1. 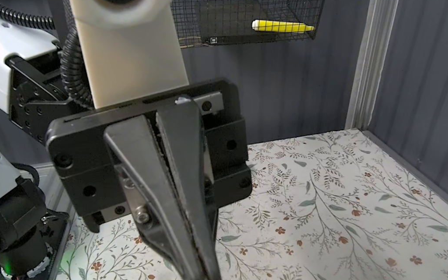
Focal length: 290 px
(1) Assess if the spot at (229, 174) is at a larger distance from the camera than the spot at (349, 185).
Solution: No
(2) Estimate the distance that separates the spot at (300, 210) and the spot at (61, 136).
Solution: 0.490 meters
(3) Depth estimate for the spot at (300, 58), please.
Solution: 0.745 meters
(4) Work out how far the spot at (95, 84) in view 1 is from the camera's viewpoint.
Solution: 0.152 meters
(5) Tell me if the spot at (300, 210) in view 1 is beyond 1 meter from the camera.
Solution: No
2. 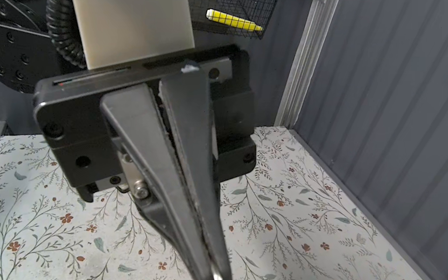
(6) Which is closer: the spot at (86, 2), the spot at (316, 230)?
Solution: The spot at (86, 2)
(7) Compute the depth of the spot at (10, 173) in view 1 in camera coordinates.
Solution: 0.406 meters
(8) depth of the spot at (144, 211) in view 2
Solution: 0.143 meters
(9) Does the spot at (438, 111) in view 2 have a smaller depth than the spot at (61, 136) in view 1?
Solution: No
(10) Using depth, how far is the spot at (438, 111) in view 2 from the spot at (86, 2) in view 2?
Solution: 0.606 meters
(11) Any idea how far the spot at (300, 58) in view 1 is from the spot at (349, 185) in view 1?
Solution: 0.320 meters
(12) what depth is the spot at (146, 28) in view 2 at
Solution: 0.140 meters
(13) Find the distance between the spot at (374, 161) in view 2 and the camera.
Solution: 0.660 meters
